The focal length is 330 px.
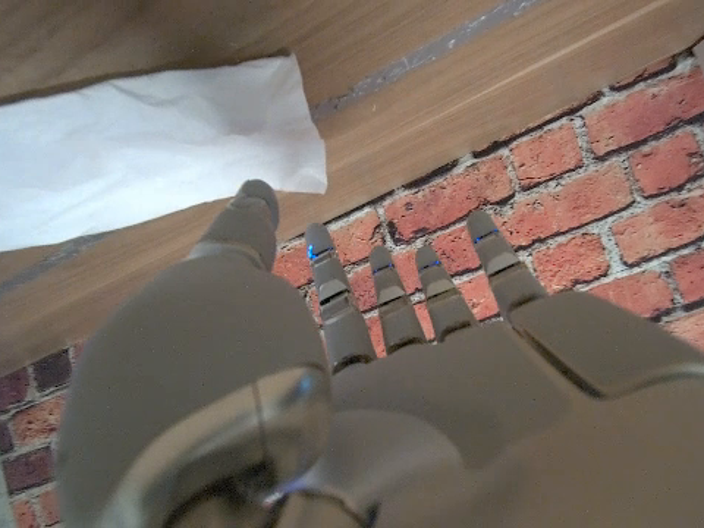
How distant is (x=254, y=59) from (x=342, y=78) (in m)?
0.056

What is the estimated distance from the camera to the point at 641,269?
0.414 m

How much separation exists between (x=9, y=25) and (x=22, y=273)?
0.235 metres

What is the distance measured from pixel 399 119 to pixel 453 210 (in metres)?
0.219

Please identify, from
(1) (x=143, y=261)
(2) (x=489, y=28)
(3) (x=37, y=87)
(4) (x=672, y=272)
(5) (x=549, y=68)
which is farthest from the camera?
(4) (x=672, y=272)

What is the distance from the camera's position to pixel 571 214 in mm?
431

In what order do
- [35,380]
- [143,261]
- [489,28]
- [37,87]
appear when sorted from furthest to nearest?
[35,380], [143,261], [489,28], [37,87]

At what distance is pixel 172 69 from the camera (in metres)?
0.146

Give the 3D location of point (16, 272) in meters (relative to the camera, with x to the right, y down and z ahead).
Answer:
(-0.256, 0.006, 0.266)

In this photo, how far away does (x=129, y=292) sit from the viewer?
17.49 inches

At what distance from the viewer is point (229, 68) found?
0.510ft

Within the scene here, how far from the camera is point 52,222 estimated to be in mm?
203

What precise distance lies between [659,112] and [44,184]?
2.033 ft

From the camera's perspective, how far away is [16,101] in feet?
0.442

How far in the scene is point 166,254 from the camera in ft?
1.189

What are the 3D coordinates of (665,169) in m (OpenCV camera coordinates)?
(0.410, -0.113, 0.406)

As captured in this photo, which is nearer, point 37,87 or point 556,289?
point 37,87

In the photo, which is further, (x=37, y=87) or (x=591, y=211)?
(x=591, y=211)

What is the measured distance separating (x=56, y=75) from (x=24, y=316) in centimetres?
35.4

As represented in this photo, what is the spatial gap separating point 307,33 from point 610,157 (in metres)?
0.455

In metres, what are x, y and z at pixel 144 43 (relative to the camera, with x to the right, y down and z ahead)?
(-0.078, -0.077, 0.131)

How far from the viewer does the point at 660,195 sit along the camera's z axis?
16.11 inches

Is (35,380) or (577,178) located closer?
(577,178)
